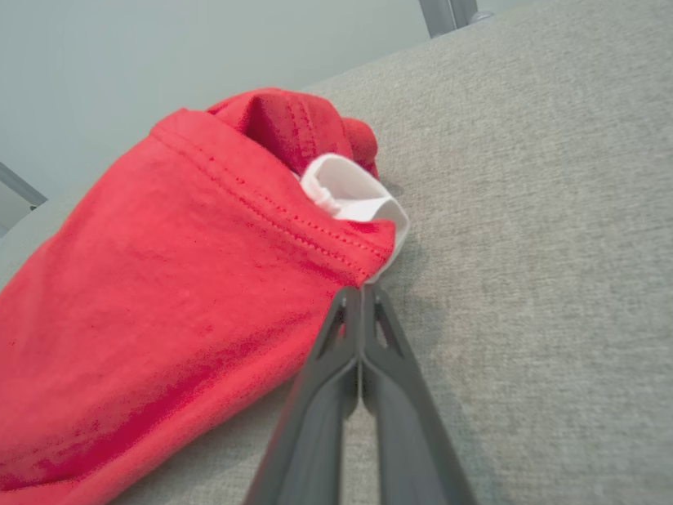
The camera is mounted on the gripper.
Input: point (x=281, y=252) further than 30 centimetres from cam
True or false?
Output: false
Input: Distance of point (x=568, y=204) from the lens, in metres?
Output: 0.136 metres
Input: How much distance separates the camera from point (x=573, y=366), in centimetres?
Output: 10.5 centimetres
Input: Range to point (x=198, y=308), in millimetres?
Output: 128 millimetres
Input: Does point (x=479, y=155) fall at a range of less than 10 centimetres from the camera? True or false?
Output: false
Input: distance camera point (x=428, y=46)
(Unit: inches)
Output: 11.2 inches
